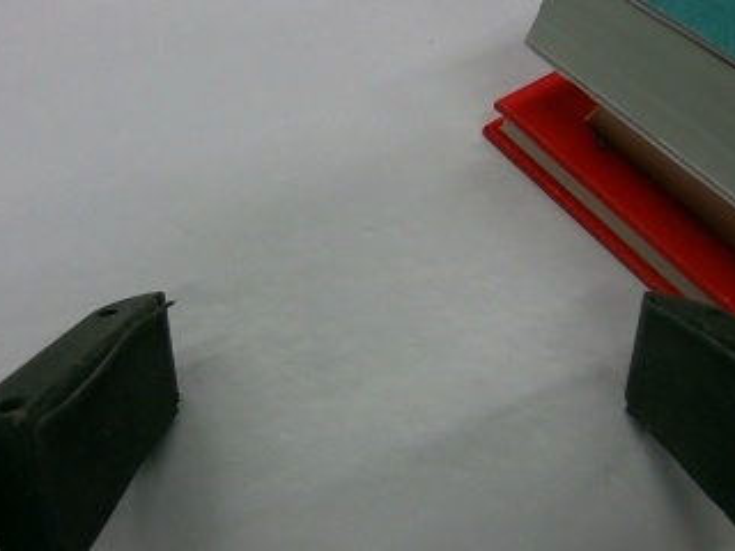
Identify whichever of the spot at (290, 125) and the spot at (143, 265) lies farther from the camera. the spot at (290, 125)
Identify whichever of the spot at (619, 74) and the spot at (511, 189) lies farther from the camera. the spot at (511, 189)
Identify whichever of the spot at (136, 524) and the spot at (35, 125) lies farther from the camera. the spot at (35, 125)
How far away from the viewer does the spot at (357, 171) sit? 12.6 centimeters
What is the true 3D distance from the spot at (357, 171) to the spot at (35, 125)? 8.8 centimeters
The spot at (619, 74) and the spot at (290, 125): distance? 7.9 centimeters
